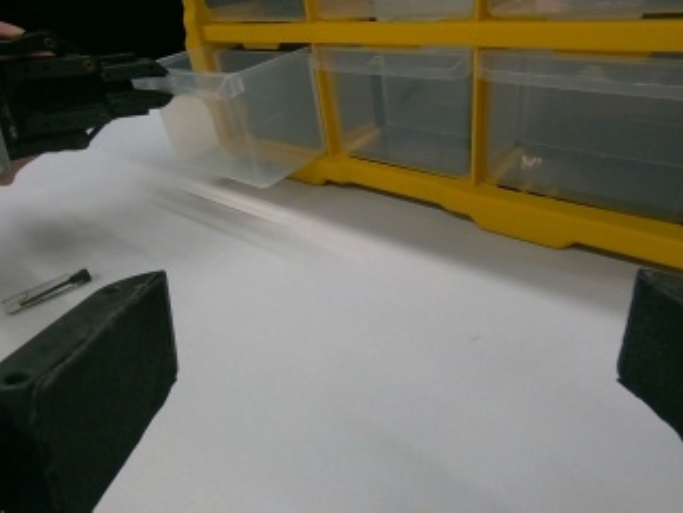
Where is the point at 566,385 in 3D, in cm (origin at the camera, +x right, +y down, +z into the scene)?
(9.3, 5.3, 18.8)

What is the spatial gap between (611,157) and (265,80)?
8.23 inches

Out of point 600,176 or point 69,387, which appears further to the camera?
point 600,176

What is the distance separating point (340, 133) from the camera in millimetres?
348

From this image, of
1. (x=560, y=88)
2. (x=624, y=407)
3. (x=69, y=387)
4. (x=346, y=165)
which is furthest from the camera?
(x=346, y=165)

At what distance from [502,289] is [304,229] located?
142 mm

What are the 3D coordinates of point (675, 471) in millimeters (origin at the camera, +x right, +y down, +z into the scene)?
(114, 73, 154)

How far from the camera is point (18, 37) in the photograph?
10.49 inches

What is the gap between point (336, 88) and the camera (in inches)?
12.90

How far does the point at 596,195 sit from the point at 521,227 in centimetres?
4.2

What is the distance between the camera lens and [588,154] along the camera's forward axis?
241 millimetres

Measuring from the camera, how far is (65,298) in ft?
0.982

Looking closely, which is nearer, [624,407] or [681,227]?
[624,407]

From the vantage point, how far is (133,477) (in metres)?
0.186

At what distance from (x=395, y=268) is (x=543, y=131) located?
0.111 metres

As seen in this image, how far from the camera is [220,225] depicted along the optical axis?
0.346 metres

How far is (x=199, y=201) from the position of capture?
386 mm

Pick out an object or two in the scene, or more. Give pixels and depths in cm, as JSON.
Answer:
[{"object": "drawer", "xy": [244, 118], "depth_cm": 29.7}, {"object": "small metal pin", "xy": [45, 291], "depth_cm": 30.0}, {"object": "organizer", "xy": [585, 33], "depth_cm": 20.5}]
